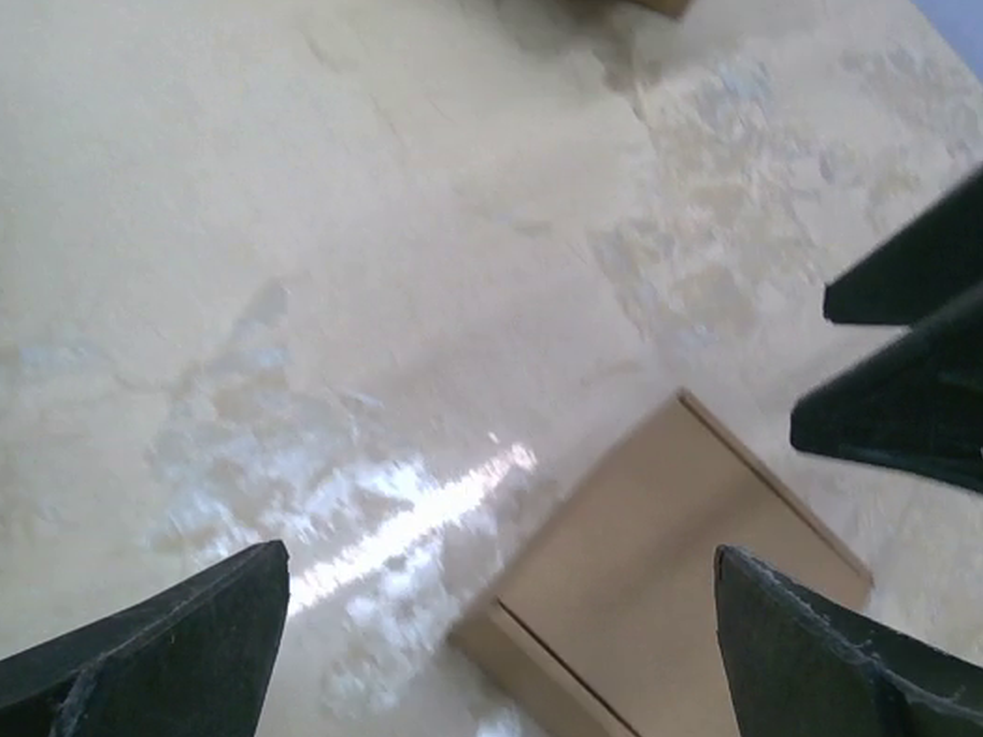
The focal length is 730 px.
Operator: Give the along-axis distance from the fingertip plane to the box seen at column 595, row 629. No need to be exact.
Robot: 1in.
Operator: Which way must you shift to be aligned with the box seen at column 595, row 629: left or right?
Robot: Should be right.
